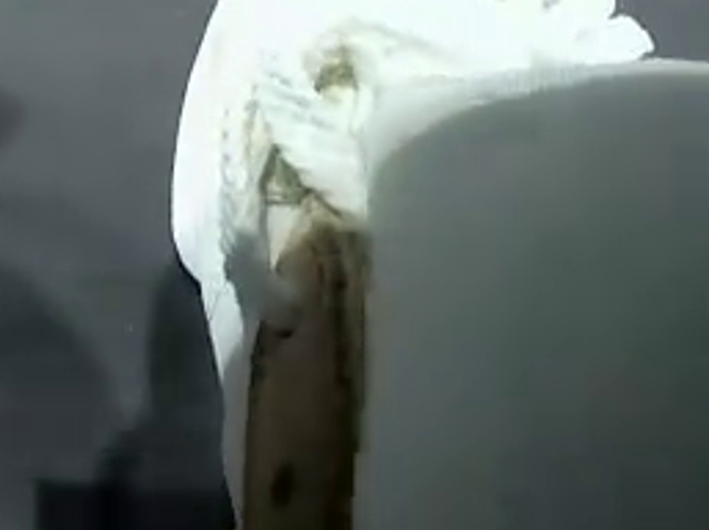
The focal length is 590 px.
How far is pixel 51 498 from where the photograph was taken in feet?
0.465

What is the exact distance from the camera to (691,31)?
0.209 m

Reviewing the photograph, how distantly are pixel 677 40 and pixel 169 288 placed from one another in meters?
0.220

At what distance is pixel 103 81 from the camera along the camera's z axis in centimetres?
17.5

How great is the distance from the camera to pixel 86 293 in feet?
0.517

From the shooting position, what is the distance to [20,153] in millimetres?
166

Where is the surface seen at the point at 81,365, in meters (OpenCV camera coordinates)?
(-0.078, 0.028, 0.152)

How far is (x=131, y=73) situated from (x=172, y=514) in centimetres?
13.9

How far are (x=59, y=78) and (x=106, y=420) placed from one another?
0.115 metres

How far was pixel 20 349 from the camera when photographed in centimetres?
15.1

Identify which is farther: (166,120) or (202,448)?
(166,120)

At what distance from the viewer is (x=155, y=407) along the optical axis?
152mm

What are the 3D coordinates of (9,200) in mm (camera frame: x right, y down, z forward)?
(-108, -23, 162)

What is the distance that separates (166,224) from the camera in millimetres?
165

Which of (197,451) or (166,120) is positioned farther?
(166,120)

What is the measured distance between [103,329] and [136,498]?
49 mm
